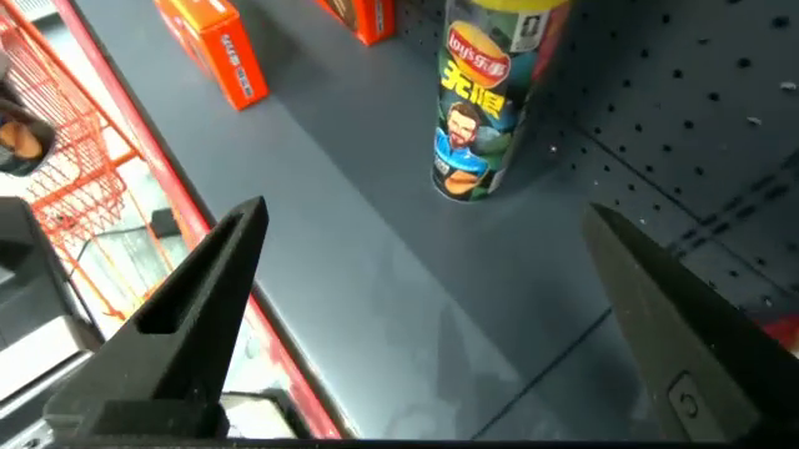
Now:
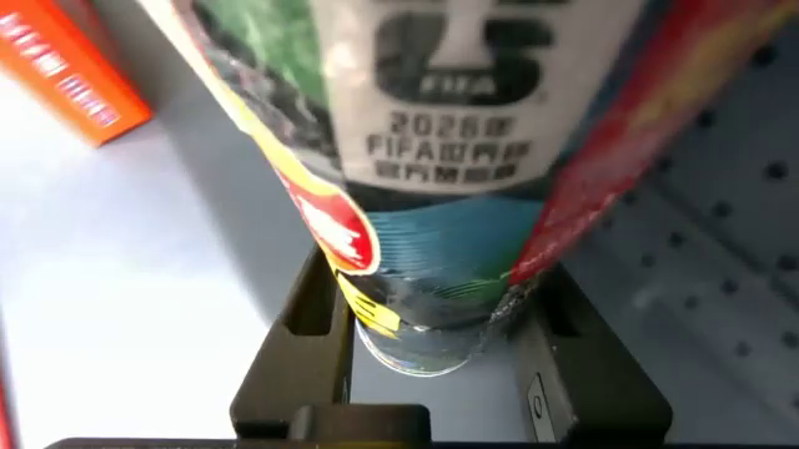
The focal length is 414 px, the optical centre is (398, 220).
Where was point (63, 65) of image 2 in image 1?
[239, 60]
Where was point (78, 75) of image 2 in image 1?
[243, 66]
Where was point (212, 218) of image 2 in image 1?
[314, 148]
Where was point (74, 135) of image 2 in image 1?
[215, 106]
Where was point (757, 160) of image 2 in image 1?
[585, 84]
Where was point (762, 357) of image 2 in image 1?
[608, 186]
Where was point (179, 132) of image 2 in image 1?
[282, 103]
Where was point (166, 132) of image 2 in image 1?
[274, 103]
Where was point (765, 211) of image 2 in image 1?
[593, 107]
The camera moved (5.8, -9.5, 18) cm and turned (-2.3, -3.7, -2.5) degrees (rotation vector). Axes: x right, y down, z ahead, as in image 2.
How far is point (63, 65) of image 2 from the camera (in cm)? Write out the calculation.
Same point in image 1: (239, 60)
Lens distortion: small
Corrected for the turn = (239, 60) rotated by (2.3, 3.7, 2.5) degrees = (274, 38)
Disparity in x = 274 − 63 = 211 px
Pixels from centre = 274 − 398 = -124 px
Depth = (focal length × move right − pixels from centre × move ahead) / disparity = (414 × 5.8 − (-124) × 18) / 211 = (2401.2 − (-2232)) / 211 = 4633.2 / 211 = 22.0 cm
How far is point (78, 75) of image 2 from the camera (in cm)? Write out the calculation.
Same point in image 1: (243, 66)
Lens distortion: small
Corrected for the turn = (243, 66) rotated by (2.3, 3.7, 2.5) degrees = (278, 44)
Disparity in x = 278 − 78 = 200 px
Pixels from centre = 278 − 398 = -120 px
Depth = (focal length × move right − pixels from centre × move ahead) / disparity = (414 × 5.8 − (-120) × 18) / 200 = (2401.2 − (-2160)) / 200 = 4561.2 / 200 = 22.8 cm
